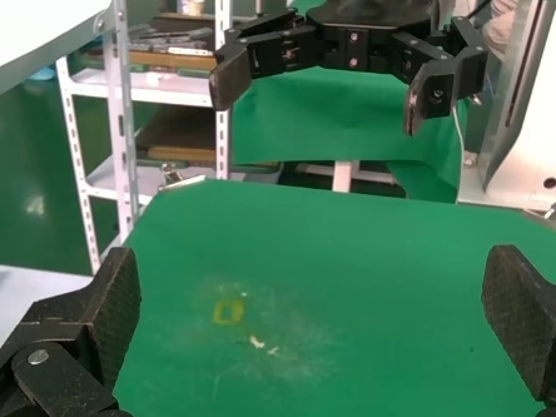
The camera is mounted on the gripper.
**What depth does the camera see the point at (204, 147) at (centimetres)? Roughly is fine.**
around 149 cm

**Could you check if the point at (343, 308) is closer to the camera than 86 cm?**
yes

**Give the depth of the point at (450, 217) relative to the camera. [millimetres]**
around 724 mm

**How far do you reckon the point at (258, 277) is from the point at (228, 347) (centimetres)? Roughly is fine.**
around 11 cm

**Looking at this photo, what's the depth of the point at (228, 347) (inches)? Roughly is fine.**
around 20 in

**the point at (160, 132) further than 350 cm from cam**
no

